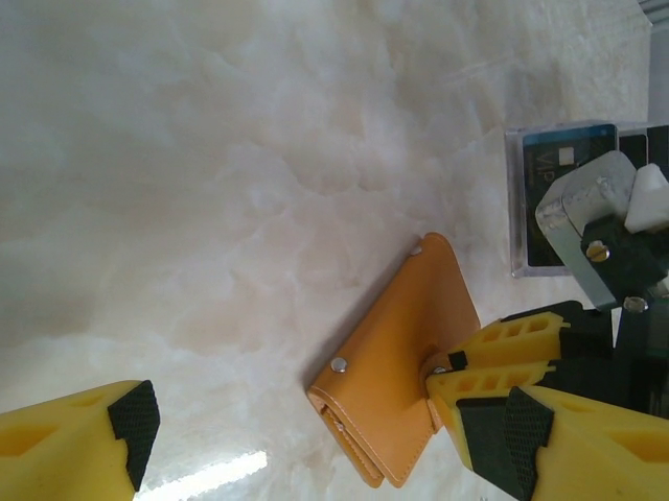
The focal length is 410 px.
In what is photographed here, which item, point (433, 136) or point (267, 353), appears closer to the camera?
point (267, 353)

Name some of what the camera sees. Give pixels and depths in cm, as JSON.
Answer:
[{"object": "credit cards", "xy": [541, 167], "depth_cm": 27.9}, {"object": "card holder", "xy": [401, 334], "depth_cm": 19.0}]

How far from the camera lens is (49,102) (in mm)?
106

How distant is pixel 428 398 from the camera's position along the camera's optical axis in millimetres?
203

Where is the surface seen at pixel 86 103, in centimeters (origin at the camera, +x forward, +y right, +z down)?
(11.1, -6.6, -4.1)

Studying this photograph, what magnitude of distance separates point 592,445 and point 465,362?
0.142 m

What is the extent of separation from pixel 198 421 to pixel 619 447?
11.7 cm

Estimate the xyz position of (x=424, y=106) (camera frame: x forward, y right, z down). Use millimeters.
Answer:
(219, 52, -79)

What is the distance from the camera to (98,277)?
0.376 feet

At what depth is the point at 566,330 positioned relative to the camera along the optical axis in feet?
0.555

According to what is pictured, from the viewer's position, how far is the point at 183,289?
0.131 metres

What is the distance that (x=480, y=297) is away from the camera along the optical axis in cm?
26.5

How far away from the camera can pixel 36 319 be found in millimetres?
105

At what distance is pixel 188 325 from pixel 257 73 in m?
0.092

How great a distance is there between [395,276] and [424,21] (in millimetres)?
137

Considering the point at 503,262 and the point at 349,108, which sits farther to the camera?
the point at 503,262

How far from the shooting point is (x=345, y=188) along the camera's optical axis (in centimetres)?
18.0

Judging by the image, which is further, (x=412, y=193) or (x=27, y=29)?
(x=412, y=193)
